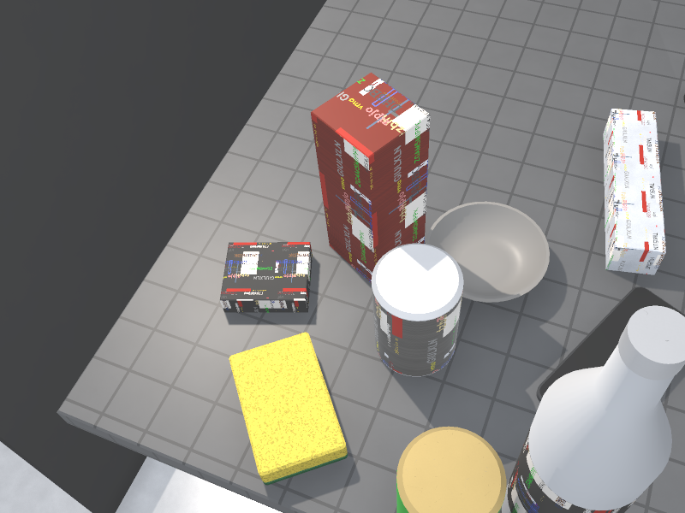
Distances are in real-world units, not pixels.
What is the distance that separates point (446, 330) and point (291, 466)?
0.549ft

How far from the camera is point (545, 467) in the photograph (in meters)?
0.431

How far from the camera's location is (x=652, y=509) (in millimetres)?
575

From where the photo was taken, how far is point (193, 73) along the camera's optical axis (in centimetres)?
104.1

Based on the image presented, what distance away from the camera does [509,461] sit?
604 millimetres

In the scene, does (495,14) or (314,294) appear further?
(495,14)

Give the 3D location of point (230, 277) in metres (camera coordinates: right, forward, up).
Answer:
(-0.107, 0.697, -0.020)

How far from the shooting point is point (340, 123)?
0.575 metres

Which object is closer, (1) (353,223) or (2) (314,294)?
(1) (353,223)

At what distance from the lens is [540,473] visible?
0.443 metres

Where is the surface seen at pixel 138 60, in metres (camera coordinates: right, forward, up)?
(-0.256, 0.909, 0.246)

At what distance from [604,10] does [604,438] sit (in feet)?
2.289

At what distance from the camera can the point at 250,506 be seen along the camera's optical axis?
119.2cm

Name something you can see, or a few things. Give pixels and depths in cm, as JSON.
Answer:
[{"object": "bottle", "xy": [603, 426], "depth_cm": 38.3}, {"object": "sponge", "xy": [287, 409], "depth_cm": 61.3}, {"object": "box", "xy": [372, 170], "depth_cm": 56.8}]

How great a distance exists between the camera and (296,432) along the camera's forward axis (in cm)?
60.1

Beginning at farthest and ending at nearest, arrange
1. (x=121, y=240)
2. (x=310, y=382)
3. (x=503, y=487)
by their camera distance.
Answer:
(x=121, y=240) → (x=310, y=382) → (x=503, y=487)

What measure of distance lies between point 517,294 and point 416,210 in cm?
11.9

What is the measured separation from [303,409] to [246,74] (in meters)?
0.730
